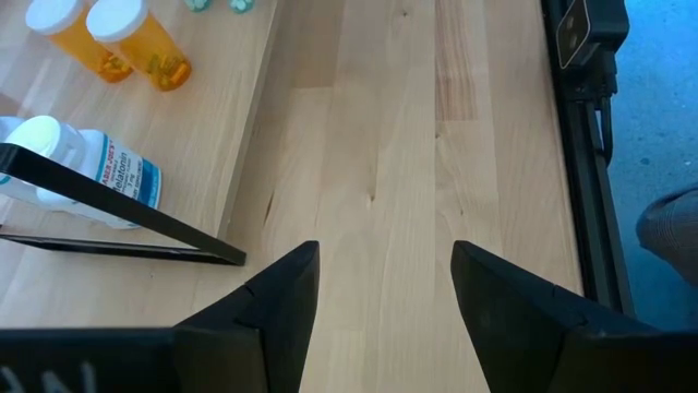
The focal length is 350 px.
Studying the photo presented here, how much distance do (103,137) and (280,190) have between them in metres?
0.132

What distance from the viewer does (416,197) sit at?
0.283 m

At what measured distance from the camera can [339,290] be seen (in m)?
0.265

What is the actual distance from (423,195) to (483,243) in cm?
5.8

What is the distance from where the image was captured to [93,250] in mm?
302

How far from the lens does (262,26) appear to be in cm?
31.9

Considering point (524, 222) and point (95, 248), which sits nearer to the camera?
point (524, 222)

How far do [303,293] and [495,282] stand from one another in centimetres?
4.4

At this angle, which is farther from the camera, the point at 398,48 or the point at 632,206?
the point at 632,206

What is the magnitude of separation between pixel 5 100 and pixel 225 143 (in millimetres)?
344

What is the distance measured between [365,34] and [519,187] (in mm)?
213

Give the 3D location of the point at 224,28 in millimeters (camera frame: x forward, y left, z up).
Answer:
(327, 119, 160)

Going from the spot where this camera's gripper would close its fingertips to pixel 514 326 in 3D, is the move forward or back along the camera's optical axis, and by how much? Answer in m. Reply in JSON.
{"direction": "back", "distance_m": 0.038}

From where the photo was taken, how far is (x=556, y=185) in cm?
26.9

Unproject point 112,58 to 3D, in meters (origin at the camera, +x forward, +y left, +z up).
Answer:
(0.305, 0.209, 0.124)

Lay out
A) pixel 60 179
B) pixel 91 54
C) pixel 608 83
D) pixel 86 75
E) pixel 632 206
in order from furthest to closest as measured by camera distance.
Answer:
pixel 632 206
pixel 86 75
pixel 91 54
pixel 608 83
pixel 60 179

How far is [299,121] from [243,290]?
0.273 m

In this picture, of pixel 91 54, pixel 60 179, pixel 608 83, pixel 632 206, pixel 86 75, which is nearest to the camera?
pixel 60 179

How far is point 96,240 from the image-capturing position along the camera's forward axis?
0.863 feet

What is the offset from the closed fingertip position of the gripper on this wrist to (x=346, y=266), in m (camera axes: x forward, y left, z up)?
(0.161, 0.015, -0.032)

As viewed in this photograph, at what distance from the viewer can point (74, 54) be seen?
0.293m

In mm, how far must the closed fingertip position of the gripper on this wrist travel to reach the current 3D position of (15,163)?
131

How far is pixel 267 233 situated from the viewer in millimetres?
293

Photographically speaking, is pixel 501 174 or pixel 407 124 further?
pixel 407 124

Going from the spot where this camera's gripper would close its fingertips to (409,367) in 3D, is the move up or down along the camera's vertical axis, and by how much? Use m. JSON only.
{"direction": "down", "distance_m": 0.094}

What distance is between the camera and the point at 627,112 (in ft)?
3.388

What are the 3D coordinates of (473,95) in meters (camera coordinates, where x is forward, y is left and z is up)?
(0.309, -0.107, 0.092)
